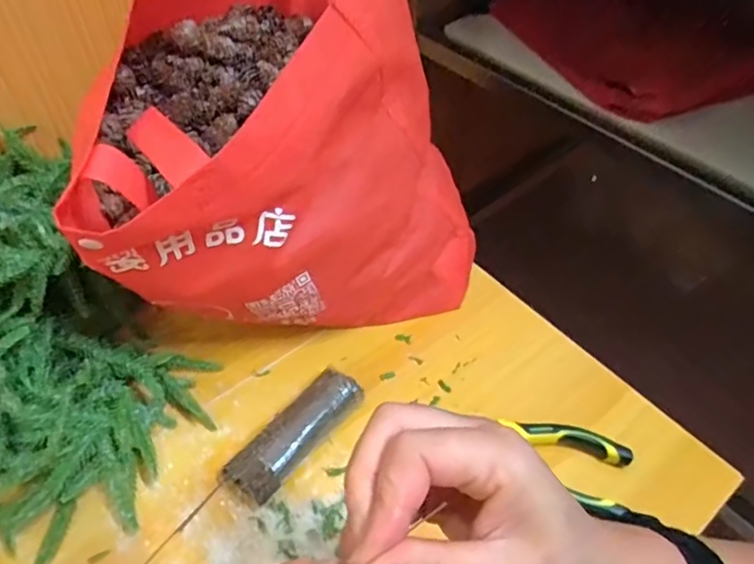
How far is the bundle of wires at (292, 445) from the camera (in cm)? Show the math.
Opposite edges: (240, 489), (352, 377)
Actual size ≈ 11.5 cm
Size in the image = √((352 - 240)² + (489 - 377)²) = 158 px
Focal length ≈ 580 px
Depth = focal length × actual size / size in the image = 580 × 11.5 / 158 = 42.2 cm
